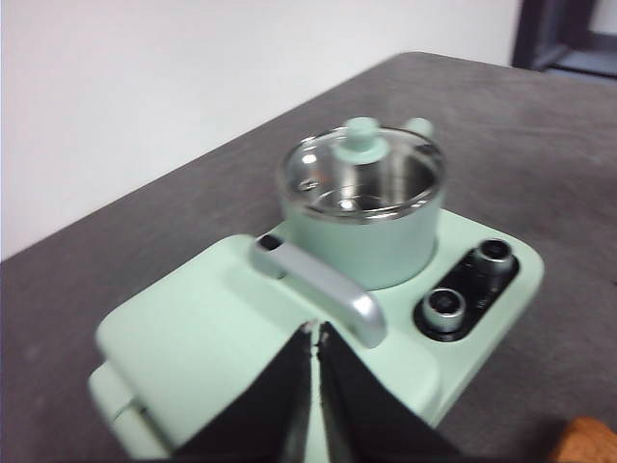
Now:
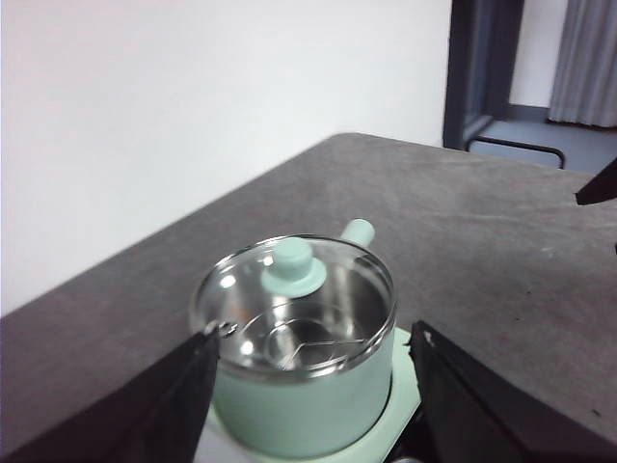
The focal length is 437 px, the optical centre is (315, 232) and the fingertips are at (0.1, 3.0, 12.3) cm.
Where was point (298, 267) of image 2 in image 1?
[366, 139]
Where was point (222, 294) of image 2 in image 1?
[303, 167]
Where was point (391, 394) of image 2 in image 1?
[436, 253]
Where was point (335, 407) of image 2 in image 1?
[390, 248]
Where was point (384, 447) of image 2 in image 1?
[428, 285]
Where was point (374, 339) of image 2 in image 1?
[422, 196]
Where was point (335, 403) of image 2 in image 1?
[390, 245]
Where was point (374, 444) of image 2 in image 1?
[420, 283]
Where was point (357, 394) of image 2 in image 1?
[407, 241]
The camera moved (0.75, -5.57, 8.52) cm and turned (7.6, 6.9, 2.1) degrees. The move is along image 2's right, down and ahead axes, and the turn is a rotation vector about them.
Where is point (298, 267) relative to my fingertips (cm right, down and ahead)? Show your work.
In image 1: (366, 139)
Lens distortion: small
With the camera's turn undone = (366, 139) rotated by (-7.6, -6.9, -2.1) degrees = (310, 198)
Parallax in y = 198 - 267 = -69 px
Pixels from centre = 198 - 232 = -34 px
Depth = (focal length · move down - pixels from centre · move ahead) / parallax = (437 · (-5.57) - (-34) · 8.52) / (-69) = (-2434.09 - (-289.68)) / (-69) = -2144.41 / (-69) = 31.1 cm
Right of the camera = (x - centre x) · depth / focal length = (298 - 315) · 31.1 / 437 = -1.2 cm
Down from the camera = (y - centre y) · depth / focal length = (267 - 232) · 31.1 / 437 = 2.5 cm
Offset = (right, down, depth) - fingertips = (-1.2, 2.5, 31.1) - (0.1, 3.0, 12.3) = (-1.3, -0.5, 18.8) cm
Would closing now pinch that exact spot? no
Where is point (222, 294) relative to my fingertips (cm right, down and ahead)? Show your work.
In image 1: (303, 167)
Lens distortion: small
With the camera's turn undone = (303, 167) rotated by (-7.6, -6.9, -2.1) degrees = (249, 227)
Parallax in y = 227 - 294 = -67 px
Pixels from centre = 227 - 232 = -5 px
Depth = (focal length · move down - pixels from centre · move ahead) / parallax = (437 · (-5.57) - (-5) · 8.52) / (-67) = (-2434.09 - (-42.6)) / (-67) = -2391.49 / (-67) = 35.7 cm
Right of the camera = (x - centre x) · depth / focal length = (222 - 315) · 35.7 / 437 = -7.6 cm
Down from the camera = (y - centre y) · depth / focal length = (294 - 232) · 35.7 / 437 = 5.1 cm
Offset = (right, down, depth) - fingertips = (-7.6, 5.1, 35.7) - (0.1, 3.0, 12.3) = (-7.7, 2.1, 23.4) cm
Would closing now pinch that exact spot? no
